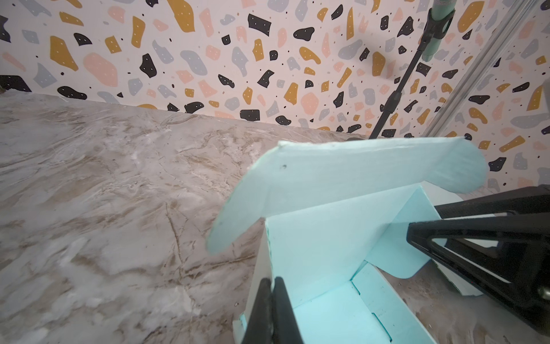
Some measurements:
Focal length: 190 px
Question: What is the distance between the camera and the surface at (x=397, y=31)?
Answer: 503 millimeters

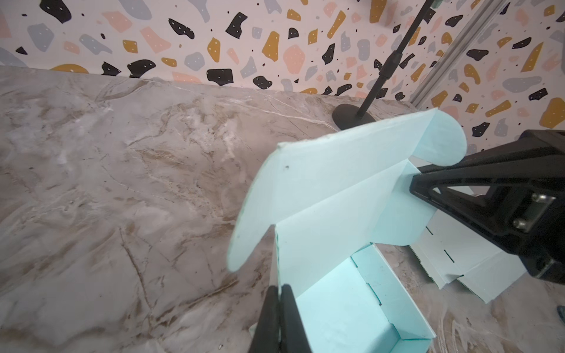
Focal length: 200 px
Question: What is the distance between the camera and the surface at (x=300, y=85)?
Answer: 526 millimeters

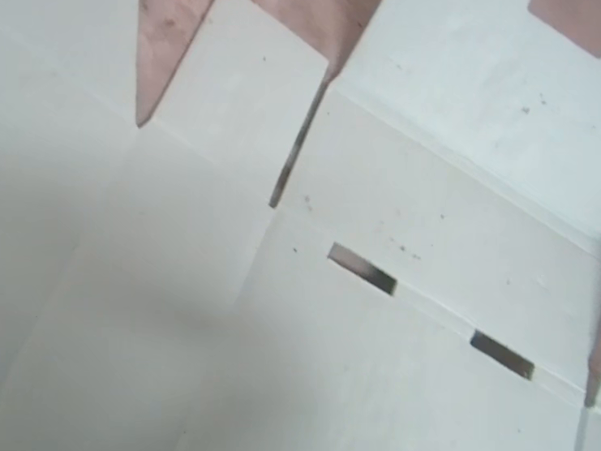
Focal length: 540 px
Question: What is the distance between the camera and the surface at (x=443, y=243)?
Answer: 177 millimeters

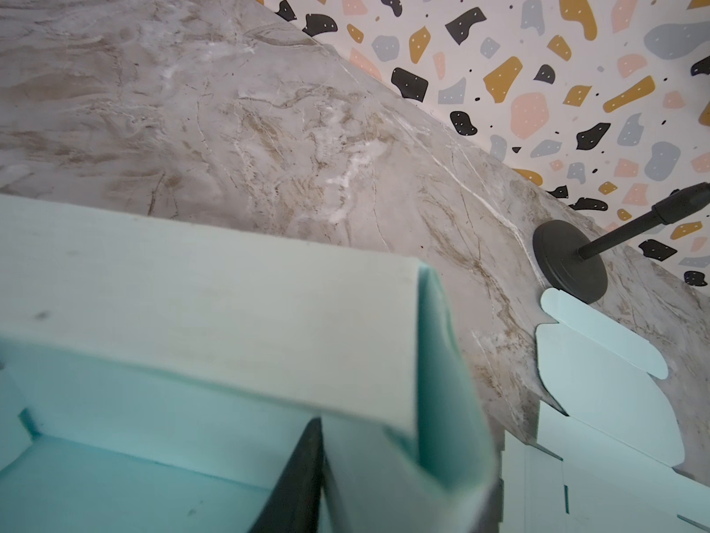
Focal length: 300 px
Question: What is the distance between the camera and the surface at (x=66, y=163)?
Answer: 236 millimeters

